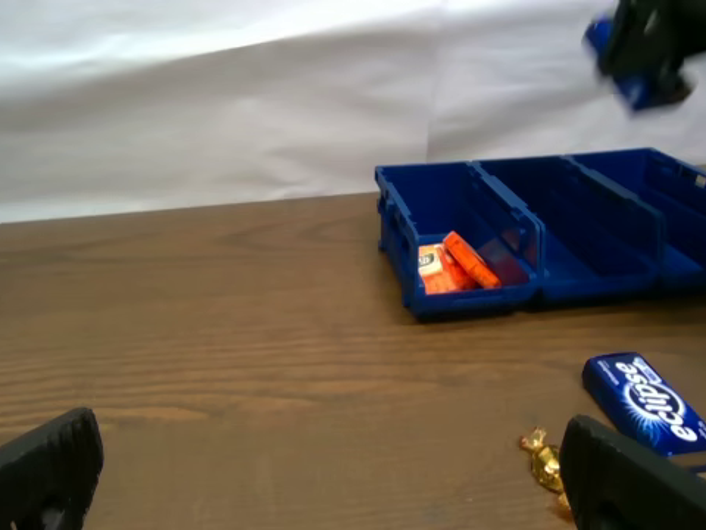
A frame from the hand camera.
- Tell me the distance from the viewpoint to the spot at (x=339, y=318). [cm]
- 40.4 cm
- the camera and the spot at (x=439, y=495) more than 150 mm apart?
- Yes
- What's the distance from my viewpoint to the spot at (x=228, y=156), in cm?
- 57.7 cm
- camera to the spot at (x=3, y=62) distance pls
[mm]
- 484 mm
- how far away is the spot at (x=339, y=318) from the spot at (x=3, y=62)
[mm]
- 455 mm
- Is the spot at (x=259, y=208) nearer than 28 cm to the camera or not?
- No
